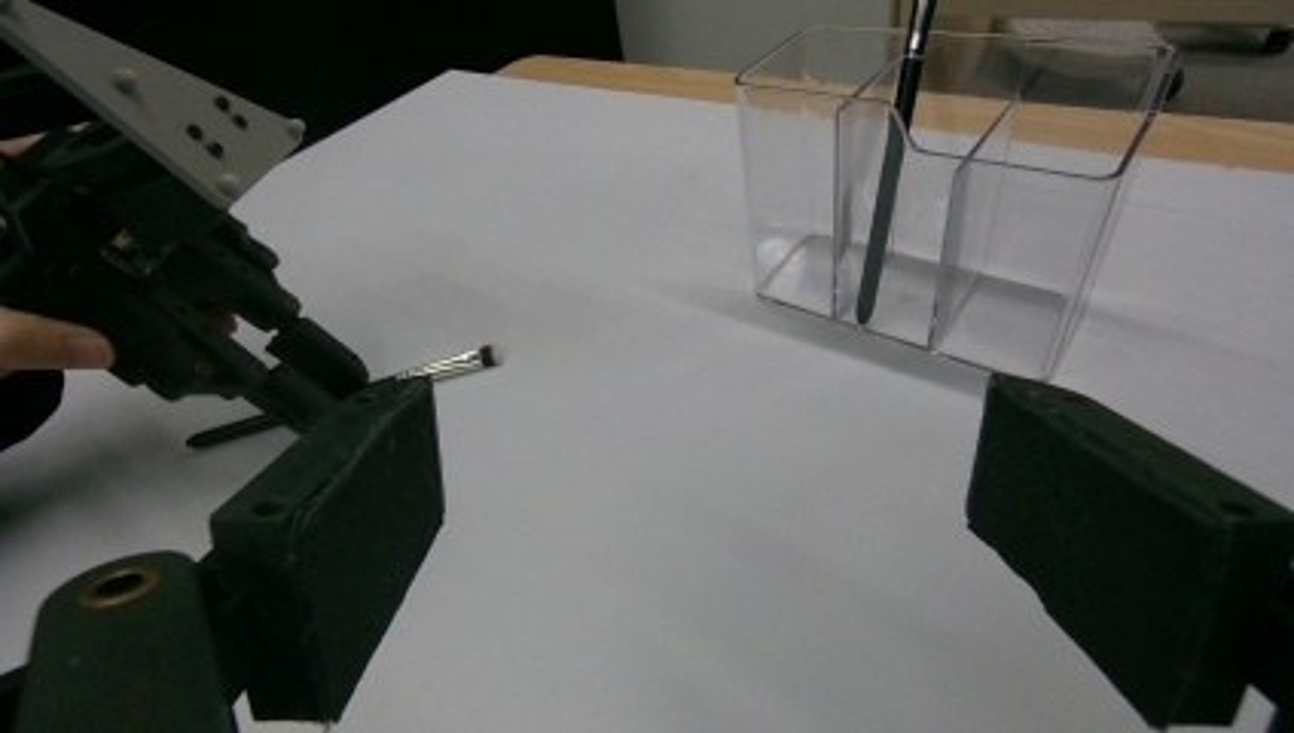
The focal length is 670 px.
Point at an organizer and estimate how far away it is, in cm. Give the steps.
Location: (1036, 108)
Endpoints: (746, 191), (1114, 211)
Size in the image = √((1114 − 746)² + (211 − 191)²) = 369 px
True size ≈ 12.6 cm
Depth = focal length × true size / size in the image = 670 × 12.6 / 369 = 22.9 cm
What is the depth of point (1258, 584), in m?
0.060
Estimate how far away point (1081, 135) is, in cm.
23.3
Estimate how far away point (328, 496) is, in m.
0.065
